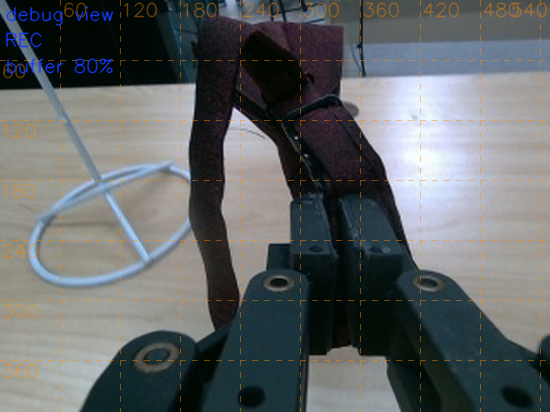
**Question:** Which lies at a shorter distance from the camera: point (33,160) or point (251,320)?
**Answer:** point (251,320)

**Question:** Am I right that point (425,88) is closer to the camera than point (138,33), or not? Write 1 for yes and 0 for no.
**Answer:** 1

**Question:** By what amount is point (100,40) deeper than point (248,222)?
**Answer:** approximately 1024 millimeters

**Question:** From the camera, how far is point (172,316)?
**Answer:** approximately 235 millimeters

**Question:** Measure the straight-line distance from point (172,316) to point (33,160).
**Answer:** approximately 291 millimeters

